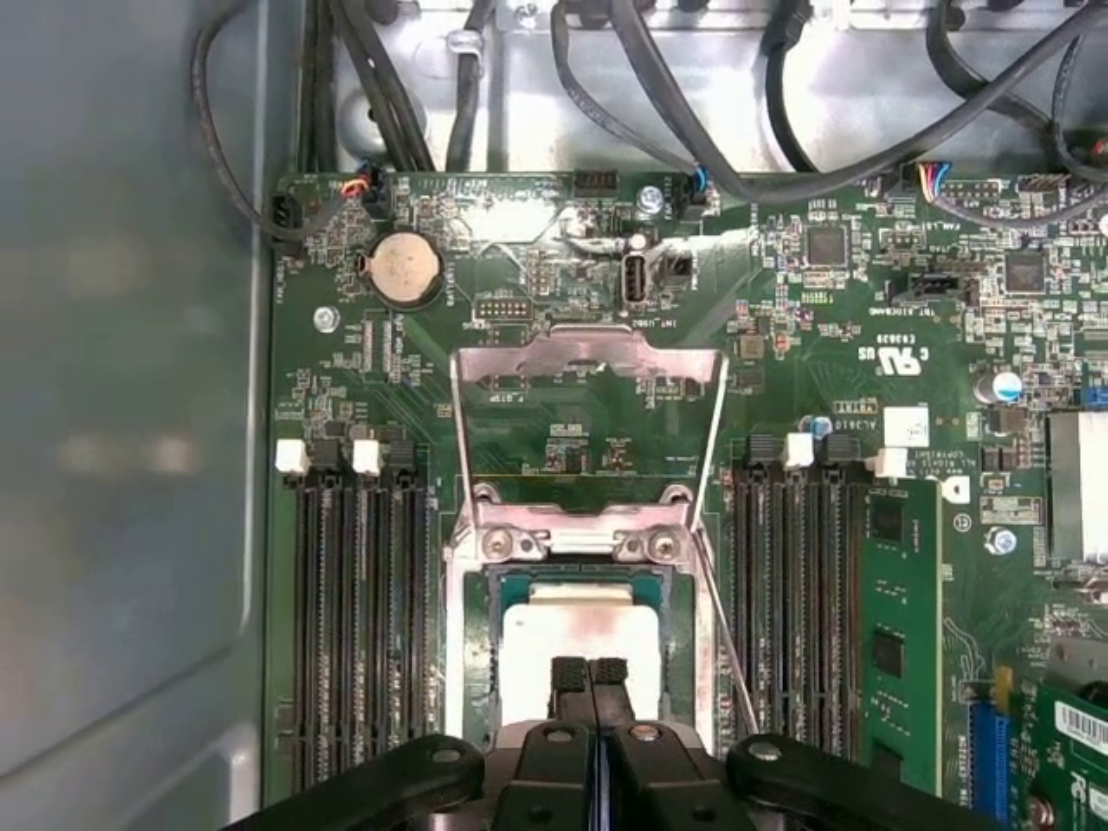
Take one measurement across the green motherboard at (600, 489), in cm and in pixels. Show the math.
Physical span ≈ 22.4 cm
Endpoints: (270, 484), (1049, 498)
Apparent span = √((1049 − 270)² + (498 − 484)²) = 779 px
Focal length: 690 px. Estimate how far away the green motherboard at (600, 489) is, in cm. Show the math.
Depth = focal length × physical span / apparent span = 690 × 22.4 / 779 = 19.8 cm
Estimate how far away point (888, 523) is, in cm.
17.7
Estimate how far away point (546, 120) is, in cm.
21.7
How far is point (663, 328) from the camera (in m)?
0.199
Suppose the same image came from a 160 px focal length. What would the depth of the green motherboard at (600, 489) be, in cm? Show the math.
Depth = focal length × physical span / apparent span = 160 × 22.4 / 779 = 4.6 cm
